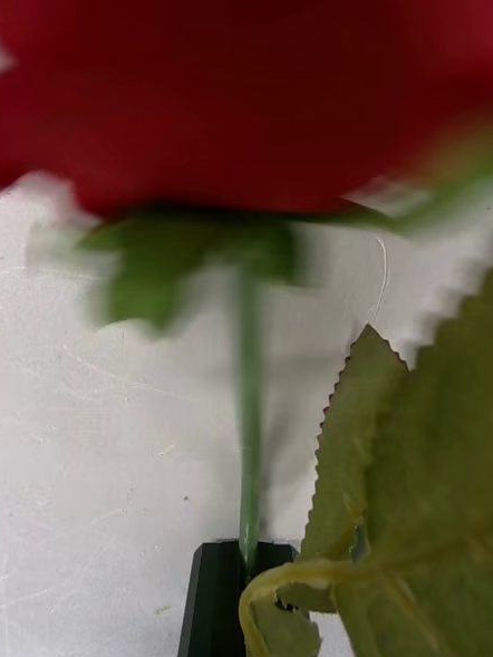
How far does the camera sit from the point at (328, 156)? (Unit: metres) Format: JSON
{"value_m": 0.088}
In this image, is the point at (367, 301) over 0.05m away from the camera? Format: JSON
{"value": true}
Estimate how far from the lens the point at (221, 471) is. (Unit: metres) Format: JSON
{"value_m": 0.101}
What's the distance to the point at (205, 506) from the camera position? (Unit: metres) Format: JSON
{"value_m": 0.101}
